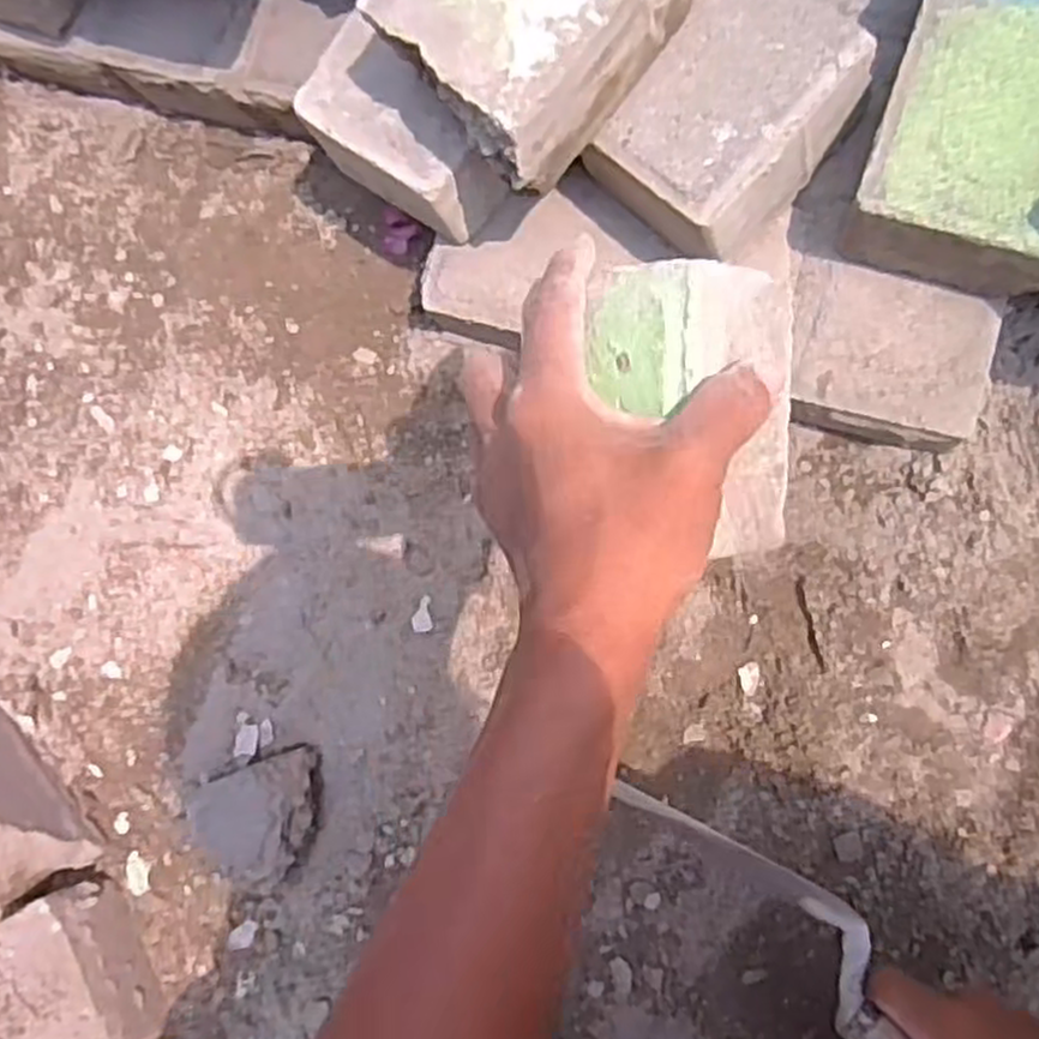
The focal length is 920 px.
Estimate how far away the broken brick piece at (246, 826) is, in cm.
55.1
